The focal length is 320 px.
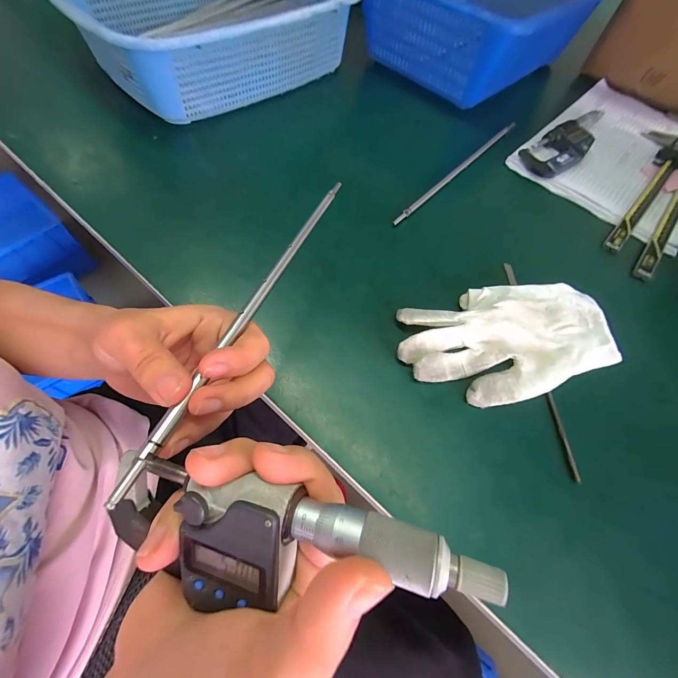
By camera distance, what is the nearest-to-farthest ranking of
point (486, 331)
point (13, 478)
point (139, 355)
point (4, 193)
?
point (139, 355)
point (13, 478)
point (486, 331)
point (4, 193)

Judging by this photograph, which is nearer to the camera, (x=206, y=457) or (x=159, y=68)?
(x=206, y=457)

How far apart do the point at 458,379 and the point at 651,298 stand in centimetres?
25.9

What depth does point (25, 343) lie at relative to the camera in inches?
9.11

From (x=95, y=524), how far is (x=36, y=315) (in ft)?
0.529

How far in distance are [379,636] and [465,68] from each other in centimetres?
67.3

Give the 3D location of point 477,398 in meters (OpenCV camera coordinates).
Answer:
(0.106, 0.046, 0.247)

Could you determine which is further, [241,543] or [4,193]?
[4,193]

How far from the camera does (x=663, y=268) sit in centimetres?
34.2

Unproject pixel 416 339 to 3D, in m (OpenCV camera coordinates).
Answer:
(0.063, 0.000, 0.261)

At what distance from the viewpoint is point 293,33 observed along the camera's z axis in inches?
14.60

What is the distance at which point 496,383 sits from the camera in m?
0.252

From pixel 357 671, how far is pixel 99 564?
0.272 metres

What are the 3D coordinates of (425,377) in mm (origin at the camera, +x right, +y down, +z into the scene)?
(67, 30, 253)

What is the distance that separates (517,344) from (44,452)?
13.91 inches

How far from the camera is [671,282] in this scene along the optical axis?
343mm

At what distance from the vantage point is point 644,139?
44.1 cm

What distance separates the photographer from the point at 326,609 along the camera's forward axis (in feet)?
0.301

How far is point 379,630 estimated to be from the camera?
354 millimetres

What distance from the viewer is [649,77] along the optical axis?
47.3 cm

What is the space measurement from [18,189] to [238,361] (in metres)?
1.270

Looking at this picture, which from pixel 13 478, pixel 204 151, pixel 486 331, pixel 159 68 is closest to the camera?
pixel 13 478
